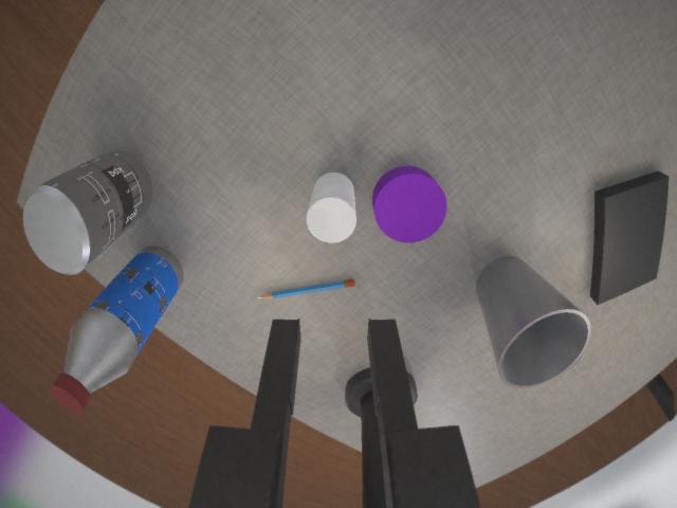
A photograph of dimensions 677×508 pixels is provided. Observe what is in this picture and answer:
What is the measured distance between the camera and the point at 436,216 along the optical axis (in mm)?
277

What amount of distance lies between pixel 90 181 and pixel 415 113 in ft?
0.85

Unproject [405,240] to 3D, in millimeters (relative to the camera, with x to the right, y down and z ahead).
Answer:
(56, -11, 288)

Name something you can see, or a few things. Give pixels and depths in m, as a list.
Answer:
- pencil [310, 289]: 0.336 m
- cylinder [332, 209]: 0.235 m
- box [627, 235]: 0.285 m
- bottle [116, 326]: 0.227 m
- can [86, 210]: 0.199 m
- cap [408, 204]: 0.273 m

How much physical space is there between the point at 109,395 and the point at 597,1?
2.83m

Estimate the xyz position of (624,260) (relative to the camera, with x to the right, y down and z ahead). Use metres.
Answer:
(0.320, 0.008, 0.300)

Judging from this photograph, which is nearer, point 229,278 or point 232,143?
point 232,143

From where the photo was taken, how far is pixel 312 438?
2.03m

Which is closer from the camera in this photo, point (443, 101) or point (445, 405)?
point (443, 101)

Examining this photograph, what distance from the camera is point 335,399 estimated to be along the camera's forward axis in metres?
0.43

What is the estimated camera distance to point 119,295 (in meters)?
0.25

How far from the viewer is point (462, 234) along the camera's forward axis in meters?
0.31

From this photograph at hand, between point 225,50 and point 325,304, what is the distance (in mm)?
255

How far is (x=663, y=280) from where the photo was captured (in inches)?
13.24

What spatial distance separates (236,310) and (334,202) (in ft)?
0.62

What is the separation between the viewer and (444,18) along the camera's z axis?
222 mm

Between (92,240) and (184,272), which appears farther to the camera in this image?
(184,272)

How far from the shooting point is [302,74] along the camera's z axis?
0.25 m
